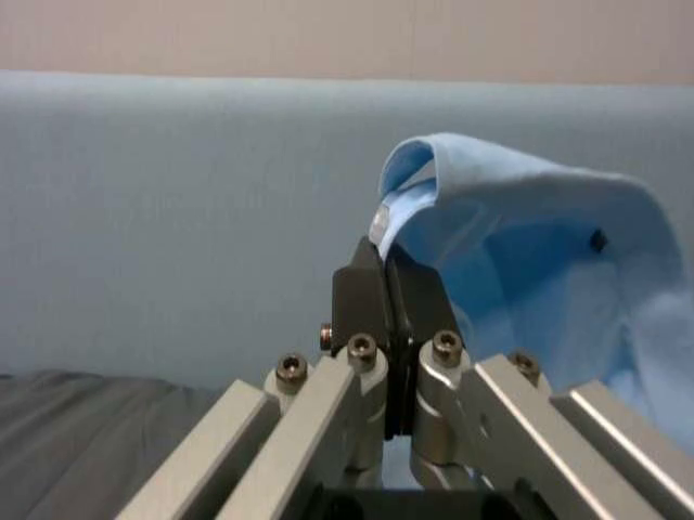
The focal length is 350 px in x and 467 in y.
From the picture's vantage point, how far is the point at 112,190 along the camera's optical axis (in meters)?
0.544

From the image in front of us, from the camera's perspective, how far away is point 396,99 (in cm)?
51.2

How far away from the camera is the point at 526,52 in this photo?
0.581m

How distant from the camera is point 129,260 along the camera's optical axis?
569mm

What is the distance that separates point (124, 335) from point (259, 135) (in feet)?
1.155

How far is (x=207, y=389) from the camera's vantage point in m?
0.588

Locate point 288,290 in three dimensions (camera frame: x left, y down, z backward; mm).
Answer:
(89, 34, -569)

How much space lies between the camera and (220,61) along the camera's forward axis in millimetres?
597

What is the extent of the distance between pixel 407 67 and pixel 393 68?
2.4cm

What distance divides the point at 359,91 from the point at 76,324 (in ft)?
1.832

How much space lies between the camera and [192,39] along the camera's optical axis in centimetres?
58.8

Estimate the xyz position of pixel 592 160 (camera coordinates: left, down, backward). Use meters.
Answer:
(-0.363, -0.111, -0.509)

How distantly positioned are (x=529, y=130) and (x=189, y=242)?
20.92 inches

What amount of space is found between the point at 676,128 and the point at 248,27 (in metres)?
0.657

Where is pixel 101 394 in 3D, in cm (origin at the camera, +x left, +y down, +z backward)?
(38.4, 15.7, -55.2)

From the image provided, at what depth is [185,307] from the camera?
58.2 cm

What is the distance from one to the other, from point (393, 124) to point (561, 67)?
31.8 centimetres

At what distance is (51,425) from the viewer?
474 mm
